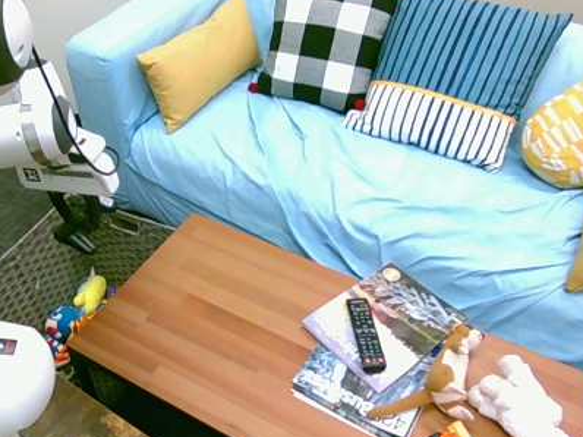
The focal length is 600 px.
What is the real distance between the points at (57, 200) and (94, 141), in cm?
17.0
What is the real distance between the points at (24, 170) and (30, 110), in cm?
23.1
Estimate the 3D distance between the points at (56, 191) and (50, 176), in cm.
4.1
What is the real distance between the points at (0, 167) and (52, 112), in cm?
12.4
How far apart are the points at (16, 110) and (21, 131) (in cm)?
3.6
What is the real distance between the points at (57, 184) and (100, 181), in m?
0.097
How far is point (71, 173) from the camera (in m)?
1.124
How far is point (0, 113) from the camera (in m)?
0.942
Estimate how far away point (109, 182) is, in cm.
111.5
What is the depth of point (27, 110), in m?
0.946
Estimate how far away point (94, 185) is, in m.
1.125
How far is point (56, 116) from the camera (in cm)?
94.3
